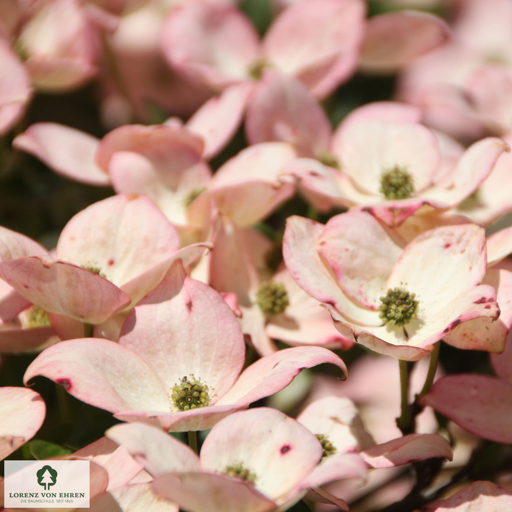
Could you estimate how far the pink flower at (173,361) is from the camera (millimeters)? 254 millimeters.
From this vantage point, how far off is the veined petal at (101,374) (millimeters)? 235 millimeters.
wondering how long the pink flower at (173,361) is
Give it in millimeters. 80 millimeters.
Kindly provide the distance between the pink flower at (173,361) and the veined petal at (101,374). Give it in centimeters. 2.5 centimeters.
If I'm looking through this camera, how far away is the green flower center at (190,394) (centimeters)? 24.9 centimeters.
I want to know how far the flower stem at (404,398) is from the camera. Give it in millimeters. 261 millimeters.
